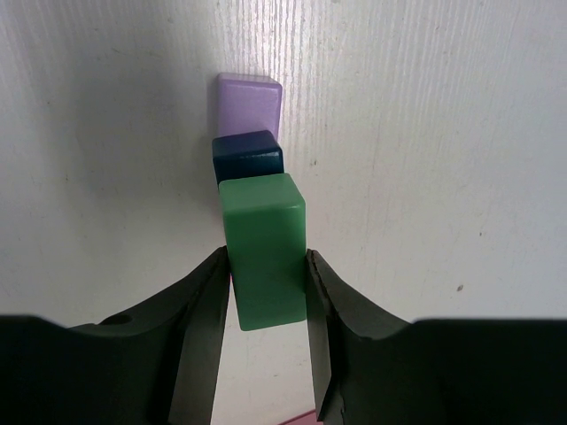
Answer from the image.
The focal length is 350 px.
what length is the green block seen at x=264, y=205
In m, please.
about 0.064 meters
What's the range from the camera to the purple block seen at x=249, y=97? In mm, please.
about 165 millimeters
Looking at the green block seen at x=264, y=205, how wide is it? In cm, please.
about 3.0 centimeters
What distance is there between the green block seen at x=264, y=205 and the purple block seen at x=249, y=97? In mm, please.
about 66 millimeters
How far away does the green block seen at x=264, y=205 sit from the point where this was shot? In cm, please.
about 12.5 centimeters
